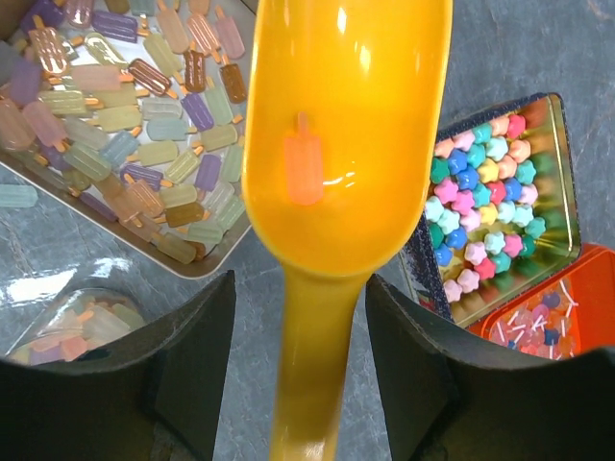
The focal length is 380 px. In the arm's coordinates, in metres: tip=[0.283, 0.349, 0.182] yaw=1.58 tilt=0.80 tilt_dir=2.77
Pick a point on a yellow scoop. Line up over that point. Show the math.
Yellow scoop: at (349, 72)
Spot straight below the gripper: (300, 283)
Offset right in the image ~ 0.014 m
Offset up in the image ~ 0.078 m
Image right, in the arm's axes = (cos(yaw), sin(yaw)) = (cos(1.58), sin(1.58)) = (-0.009, 1.000)
Image up, in the arm's axes = (-sin(yaw), cos(yaw)) = (-1.000, -0.009)
Move = offset right * image right + offset up * image up = 0.014 * (-0.009, 1.000) + 0.078 * (-1.000, -0.009) = (-0.078, 0.013) m
Target = tip + move = (0.283, 0.349) + (-0.078, 0.013) = (0.205, 0.362) m
Distance to move = sqrt((-0.078)**2 + 0.013**2) = 0.079 m
Already lined up (within 0.02 m)? 0.079 >= 0.02, so no
